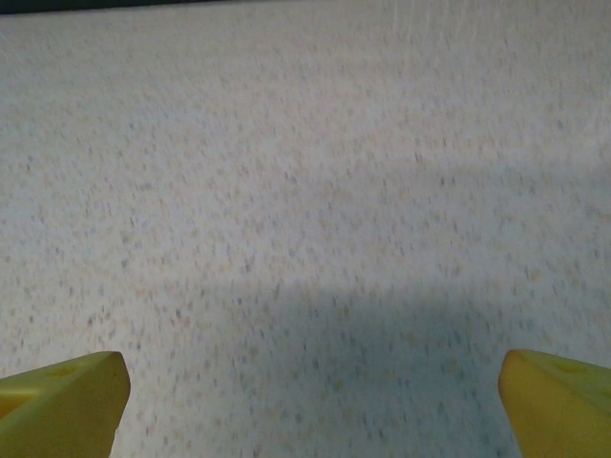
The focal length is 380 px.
Operator: depth of the spot at (412, 238)
Use inches.
Robot: Looks like 8.3in.
Operator: Estimate, in the real 3D scene, the distance from the spot at (282, 156) to the spot at (410, 194). Use inches.
Robot: I'd say 3.6in.
Operator: Distance from the spot at (453, 404) to the spot at (232, 276) (inches)?
Robot: That's roughly 4.9in.
Operator: From the camera, how far is the spot at (232, 276) (inches)?
Robot: It's roughly 8.1in from the lens.
Operator: So how far away from us is the spot at (98, 104) in this picture (inches)?
Robot: The spot at (98, 104) sits about 12.5in away.
Operator: Tell me how much more distant the spot at (410, 194) is than the spot at (453, 404). Use inches.
Robot: Depth difference is 2.8in.
Operator: Between the spot at (282, 156) and the spot at (82, 47), what's closest to the camera?
Robot: The spot at (282, 156), by the look of it.
